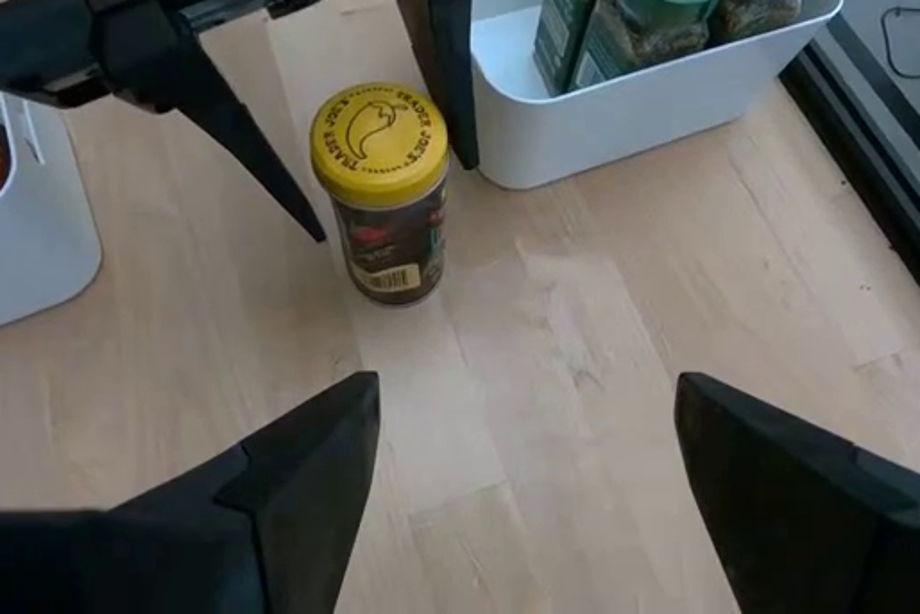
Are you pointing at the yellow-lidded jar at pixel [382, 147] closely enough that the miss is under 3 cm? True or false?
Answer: False
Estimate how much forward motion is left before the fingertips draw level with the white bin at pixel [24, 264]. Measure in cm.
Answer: 13.5
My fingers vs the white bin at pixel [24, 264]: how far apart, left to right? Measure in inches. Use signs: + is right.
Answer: -7.9
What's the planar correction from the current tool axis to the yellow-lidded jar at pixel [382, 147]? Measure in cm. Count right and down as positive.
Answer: -4.3, -3.3
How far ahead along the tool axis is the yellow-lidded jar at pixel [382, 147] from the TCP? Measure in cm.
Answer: 10.7
